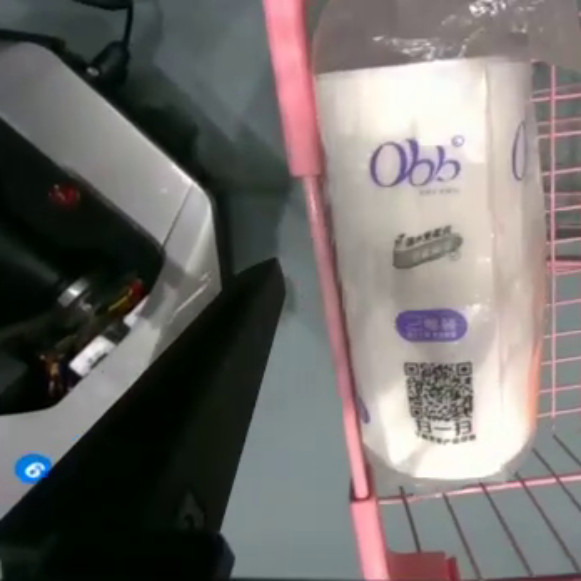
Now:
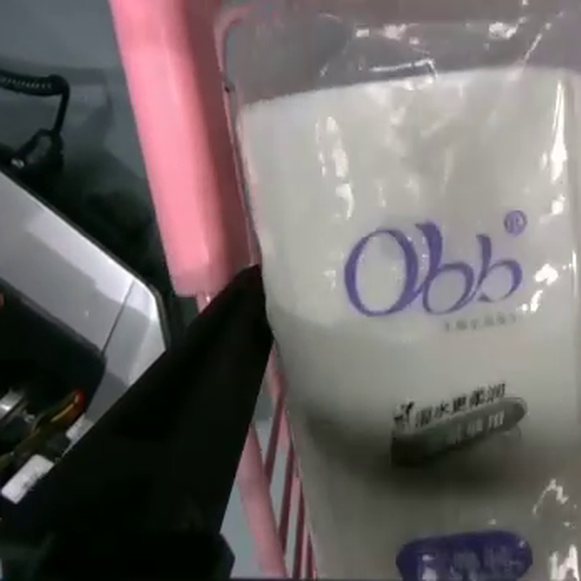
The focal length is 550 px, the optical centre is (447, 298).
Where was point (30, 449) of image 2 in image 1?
[91, 334]
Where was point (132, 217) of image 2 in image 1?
[184, 128]
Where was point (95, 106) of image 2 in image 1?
[148, 22]
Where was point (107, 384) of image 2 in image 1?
[167, 272]
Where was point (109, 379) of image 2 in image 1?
[168, 269]
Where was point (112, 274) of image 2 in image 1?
[174, 177]
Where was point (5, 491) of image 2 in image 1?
[73, 365]
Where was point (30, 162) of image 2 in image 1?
[104, 71]
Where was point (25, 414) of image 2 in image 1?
[84, 304]
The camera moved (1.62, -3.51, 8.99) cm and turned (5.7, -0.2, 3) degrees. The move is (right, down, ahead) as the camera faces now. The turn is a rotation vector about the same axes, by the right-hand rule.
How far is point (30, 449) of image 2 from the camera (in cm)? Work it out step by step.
Match in image 1: (91, 334)
Lens distortion: small
With the camera's turn undone = (91, 334) rotated by (-5.7, 0.2, -3) degrees = (93, 408)
Disparity in x = 93 - 30 = 63 px
Pixels from centre = 93 - 447 = -354 px
Depth = (focal length * move right - pixels from centre * move ahead) / disparity = (550 * 1.62 - (-354) * 8.99) / 63 = (891 - (-3182.46)) / 63 = 4073.46 / 63 = 64.7 cm
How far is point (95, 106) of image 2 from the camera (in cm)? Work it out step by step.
Match in image 1: (148, 22)
Lens distortion: small
With the camera's turn undone = (148, 22) rotated by (-5.7, 0.2, -3) degrees = (151, 103)
Disparity in x = 151 - 95 = 56 px
Pixels from centre = 151 - 447 = -296 px
Depth = (focal length * move right - pixels from centre * move ahead) / disparity = (550 * 1.62 - (-296) * 8.99) / 56 = (891 - (-2661.04)) / 56 = 3552.04 / 56 = 63.4 cm
